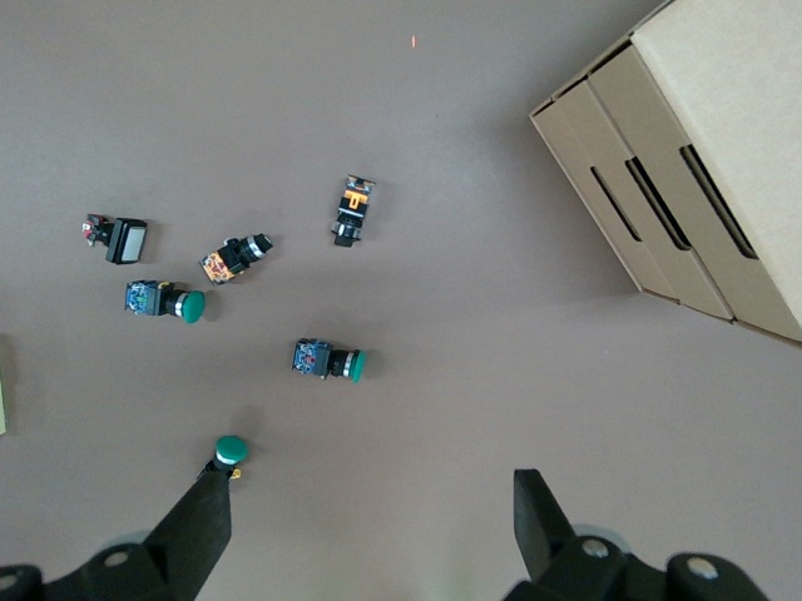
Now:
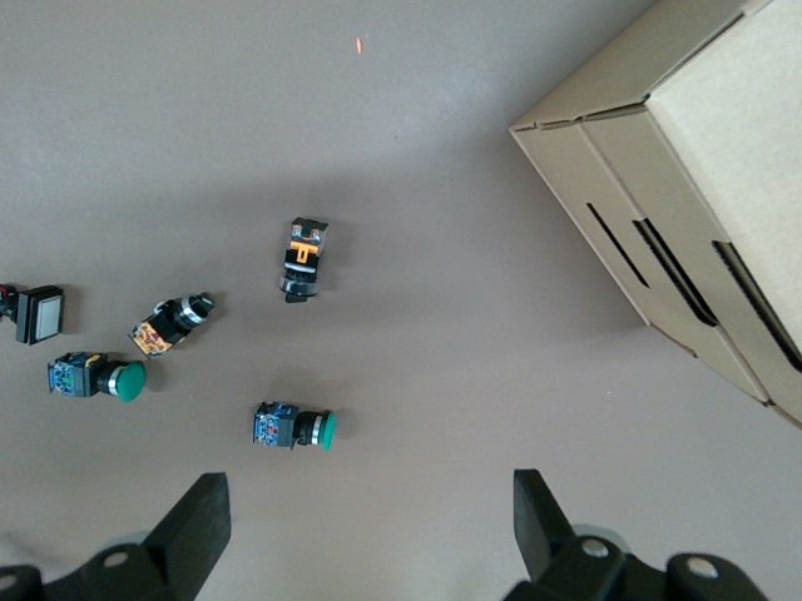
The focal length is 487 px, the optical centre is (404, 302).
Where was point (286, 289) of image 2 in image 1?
[337, 232]
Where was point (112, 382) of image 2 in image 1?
[178, 304]
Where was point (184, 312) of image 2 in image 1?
[249, 246]
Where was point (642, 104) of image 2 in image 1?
[628, 42]
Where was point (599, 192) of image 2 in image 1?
[600, 144]
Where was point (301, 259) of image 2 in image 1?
[352, 206]
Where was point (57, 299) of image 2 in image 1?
[142, 230]
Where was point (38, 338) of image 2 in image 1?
[123, 260]
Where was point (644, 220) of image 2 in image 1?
[633, 159]
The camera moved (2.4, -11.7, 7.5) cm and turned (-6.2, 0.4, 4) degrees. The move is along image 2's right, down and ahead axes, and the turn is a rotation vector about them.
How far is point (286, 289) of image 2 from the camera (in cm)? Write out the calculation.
In image 1: (337, 232)
Lens distortion: small
Corrected for the turn = (337, 232) rotated by (6.2, -0.4, -4) degrees = (325, 182)
Shift in y = 182 - 289 = -107 px
Pixels from centre = 182 - 302 = -120 px
Depth = (focal length · move down - pixels from centre · move ahead) / shift = (487 · (-11.7) - (-120) · 7.5) / (-107) = (-5697.9 - (-900)) / (-107) = -4797.9 / (-107) = 44.8 cm
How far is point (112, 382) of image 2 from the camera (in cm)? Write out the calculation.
In image 1: (178, 304)
Lens distortion: small
Corrected for the turn = (178, 304) rotated by (6.2, -0.4, -4) degrees = (172, 267)
Shift in y = 267 - 382 = -115 px
Pixels from centre = 267 - 302 = -35 px
Depth = (focal length · move down - pixels from centre · move ahead) / shift = (487 · (-11.7) - (-35) · 7.5) / (-115) = (-5697.9 - (-262.5)) / (-115) = -5435.4 / (-115) = 47.3 cm
